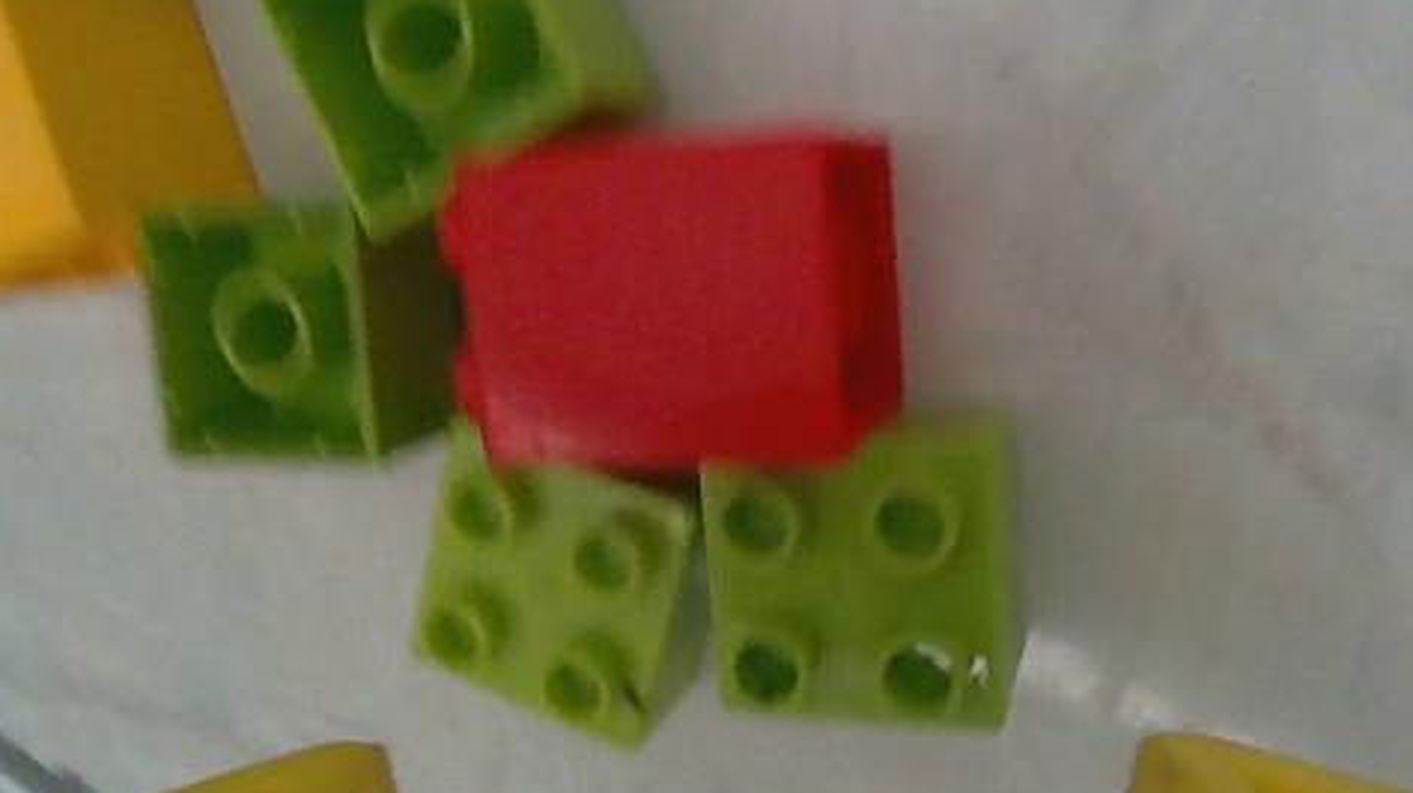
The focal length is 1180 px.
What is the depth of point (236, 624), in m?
0.176
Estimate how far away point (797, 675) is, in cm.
12.6
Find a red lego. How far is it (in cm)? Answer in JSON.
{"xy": [681, 296], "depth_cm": 11.1}
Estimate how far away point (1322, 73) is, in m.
0.118
